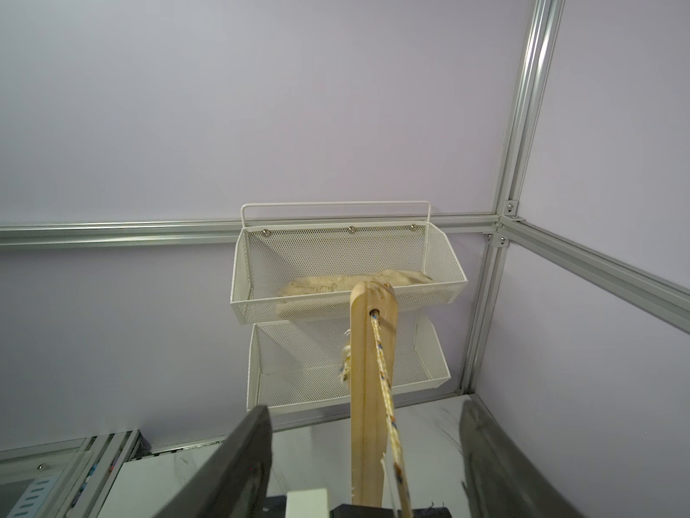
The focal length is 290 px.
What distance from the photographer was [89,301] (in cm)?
49.2

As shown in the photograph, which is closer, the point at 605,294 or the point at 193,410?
the point at 605,294

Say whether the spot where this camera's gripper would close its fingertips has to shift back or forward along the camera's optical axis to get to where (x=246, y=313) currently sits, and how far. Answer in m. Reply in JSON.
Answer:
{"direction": "forward", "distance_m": 0.285}

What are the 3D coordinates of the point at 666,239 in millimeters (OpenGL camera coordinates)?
(376, 21, -316)

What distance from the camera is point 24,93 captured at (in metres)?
0.39

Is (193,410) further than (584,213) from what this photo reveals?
Yes

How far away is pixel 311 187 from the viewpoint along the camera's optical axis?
1.595 ft

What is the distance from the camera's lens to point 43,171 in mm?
419

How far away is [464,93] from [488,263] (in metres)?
0.31

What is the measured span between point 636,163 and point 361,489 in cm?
47.0

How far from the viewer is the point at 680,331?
0.30m

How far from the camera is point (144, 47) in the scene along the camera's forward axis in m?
0.39

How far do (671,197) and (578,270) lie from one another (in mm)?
132

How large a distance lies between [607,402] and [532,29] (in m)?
0.55

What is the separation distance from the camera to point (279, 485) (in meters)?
0.51

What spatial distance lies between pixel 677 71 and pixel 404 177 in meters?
0.34

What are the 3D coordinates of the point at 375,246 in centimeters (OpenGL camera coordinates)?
(5.7, 2.2, -51.8)

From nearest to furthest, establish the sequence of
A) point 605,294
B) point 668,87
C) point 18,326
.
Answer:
1. point 668,87
2. point 605,294
3. point 18,326

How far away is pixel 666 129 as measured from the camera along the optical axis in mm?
308

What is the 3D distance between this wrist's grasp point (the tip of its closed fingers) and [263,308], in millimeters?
309

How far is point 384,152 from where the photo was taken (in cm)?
48.6

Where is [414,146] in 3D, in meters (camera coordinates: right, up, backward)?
(0.121, 0.182, -0.490)

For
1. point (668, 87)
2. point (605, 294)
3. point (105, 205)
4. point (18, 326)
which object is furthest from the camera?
point (18, 326)

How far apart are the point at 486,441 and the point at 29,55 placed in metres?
0.59

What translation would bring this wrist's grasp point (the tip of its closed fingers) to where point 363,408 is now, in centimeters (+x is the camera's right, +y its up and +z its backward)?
(0.7, -4.8, -10.6)

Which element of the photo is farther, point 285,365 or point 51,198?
point 285,365

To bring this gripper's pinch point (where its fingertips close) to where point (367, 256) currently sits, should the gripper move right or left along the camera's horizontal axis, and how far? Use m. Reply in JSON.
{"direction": "right", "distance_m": 0.036}
